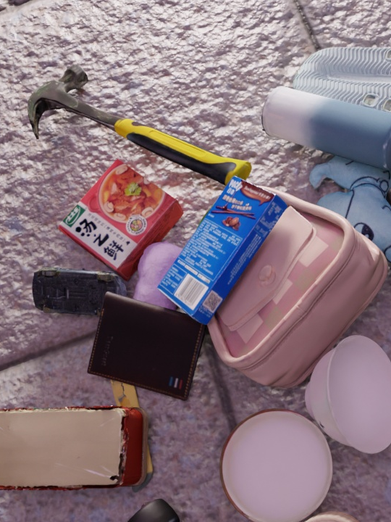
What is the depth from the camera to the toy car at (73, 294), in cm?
79.4
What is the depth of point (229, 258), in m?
0.717
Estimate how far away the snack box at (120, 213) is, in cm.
82.4
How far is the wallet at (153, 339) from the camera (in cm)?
75.4
